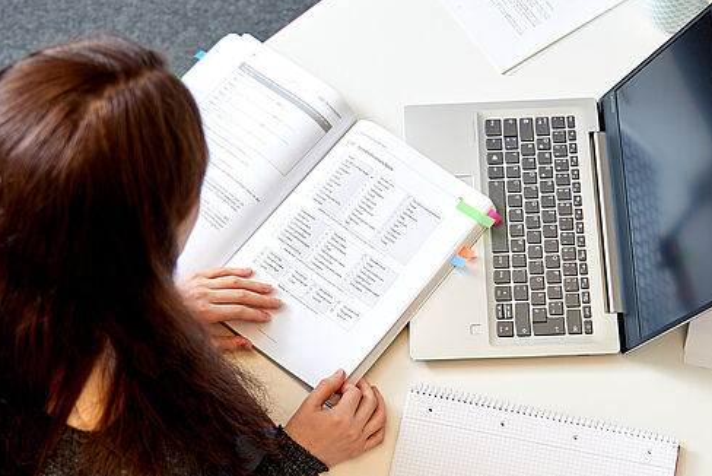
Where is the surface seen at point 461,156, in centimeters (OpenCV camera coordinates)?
(12, -9, 105)

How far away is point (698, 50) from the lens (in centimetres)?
88

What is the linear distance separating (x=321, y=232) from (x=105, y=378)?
1.09 ft

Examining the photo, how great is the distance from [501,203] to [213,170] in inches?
12.4

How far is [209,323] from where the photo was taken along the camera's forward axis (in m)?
0.95

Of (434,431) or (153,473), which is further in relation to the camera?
(434,431)

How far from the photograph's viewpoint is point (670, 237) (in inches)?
34.7

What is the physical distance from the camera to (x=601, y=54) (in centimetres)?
110

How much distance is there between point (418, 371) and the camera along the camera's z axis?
0.95m

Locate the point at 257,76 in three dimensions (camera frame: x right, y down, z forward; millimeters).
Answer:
(-111, -181, 1088)

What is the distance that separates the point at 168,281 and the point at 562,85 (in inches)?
22.6

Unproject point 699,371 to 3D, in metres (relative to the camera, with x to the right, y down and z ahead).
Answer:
(0.35, 0.14, 0.94)

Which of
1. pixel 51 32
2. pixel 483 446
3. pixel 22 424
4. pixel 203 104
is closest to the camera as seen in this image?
pixel 22 424

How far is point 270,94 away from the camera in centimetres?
107

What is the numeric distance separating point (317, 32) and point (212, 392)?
0.51 meters

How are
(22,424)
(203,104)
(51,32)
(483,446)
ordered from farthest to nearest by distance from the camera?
(51,32)
(203,104)
(483,446)
(22,424)

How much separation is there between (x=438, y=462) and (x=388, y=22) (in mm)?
530

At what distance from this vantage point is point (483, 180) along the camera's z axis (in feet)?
3.39

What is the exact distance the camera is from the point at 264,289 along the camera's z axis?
3.17ft

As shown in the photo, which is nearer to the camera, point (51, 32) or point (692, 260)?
point (692, 260)

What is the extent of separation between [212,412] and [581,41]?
62 centimetres

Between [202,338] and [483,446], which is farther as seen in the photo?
[483,446]

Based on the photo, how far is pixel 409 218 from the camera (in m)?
1.01
